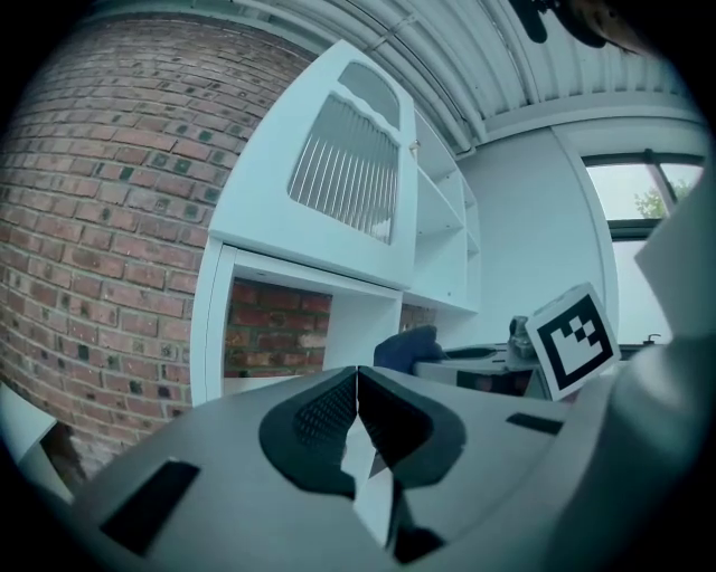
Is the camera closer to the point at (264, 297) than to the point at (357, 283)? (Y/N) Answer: N
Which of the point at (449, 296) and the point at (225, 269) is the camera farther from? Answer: point at (449, 296)
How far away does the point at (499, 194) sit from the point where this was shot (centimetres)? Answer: 91.3
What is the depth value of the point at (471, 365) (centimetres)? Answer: 12.5
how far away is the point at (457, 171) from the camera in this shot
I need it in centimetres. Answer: 63.5
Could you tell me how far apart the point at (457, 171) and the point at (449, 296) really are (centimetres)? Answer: 59.0
